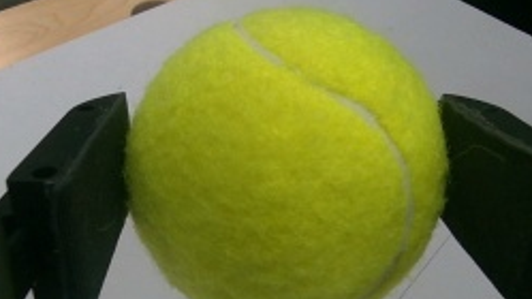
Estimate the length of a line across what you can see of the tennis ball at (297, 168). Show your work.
Actual size ≈ 6.6 cm
Opposite edges: (127, 168), (445, 168)
Apparent size = 445 - 127 = 318 px
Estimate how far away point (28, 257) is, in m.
0.078
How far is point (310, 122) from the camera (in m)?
0.081
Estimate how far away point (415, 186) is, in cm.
8.7
